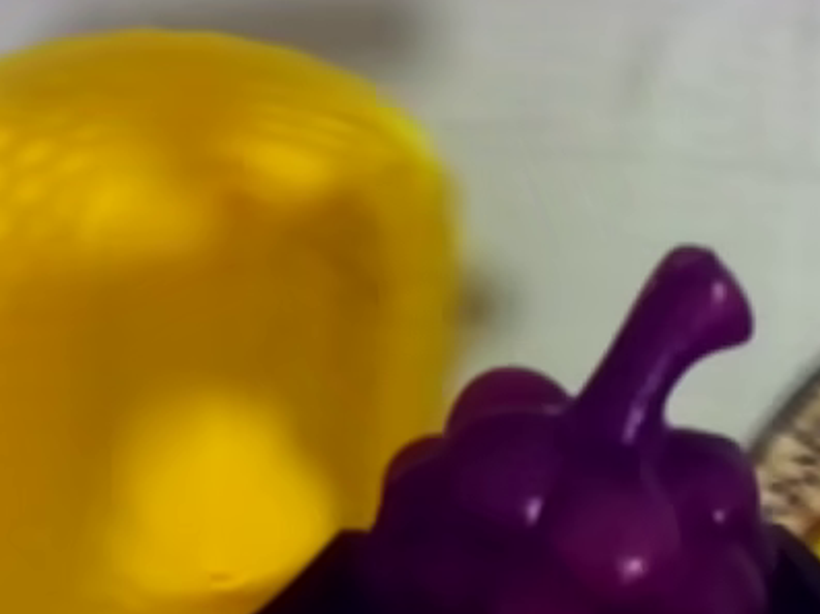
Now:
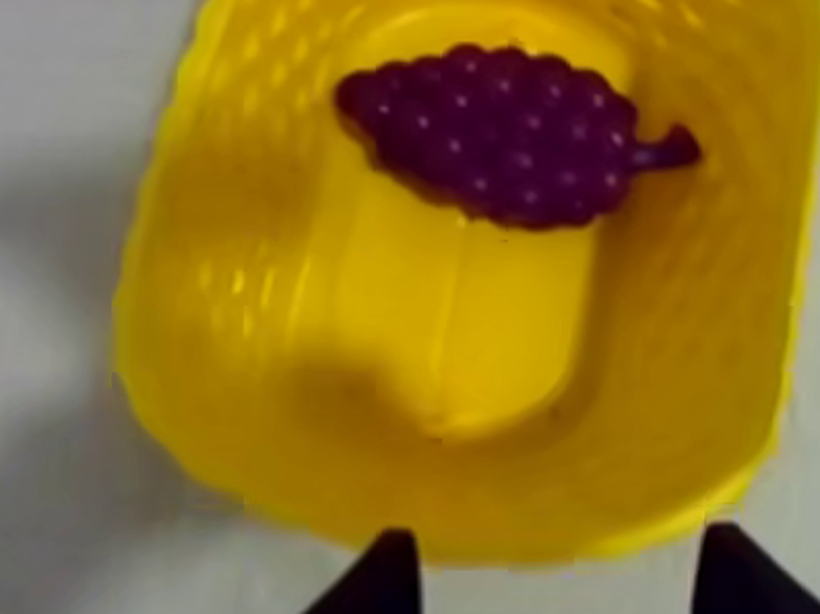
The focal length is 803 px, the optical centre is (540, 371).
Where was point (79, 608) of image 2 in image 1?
out of view
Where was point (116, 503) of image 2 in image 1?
out of view
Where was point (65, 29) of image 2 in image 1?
out of view
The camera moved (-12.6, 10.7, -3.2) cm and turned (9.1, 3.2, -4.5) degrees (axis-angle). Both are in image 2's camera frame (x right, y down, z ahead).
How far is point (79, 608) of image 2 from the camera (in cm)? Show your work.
Match in image 1: out of view, so can't triangulate
Depth by eye ≈ 30.7 cm
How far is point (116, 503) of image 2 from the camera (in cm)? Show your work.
Match in image 1: out of view, so can't triangulate
Depth by eye ≈ 31.1 cm
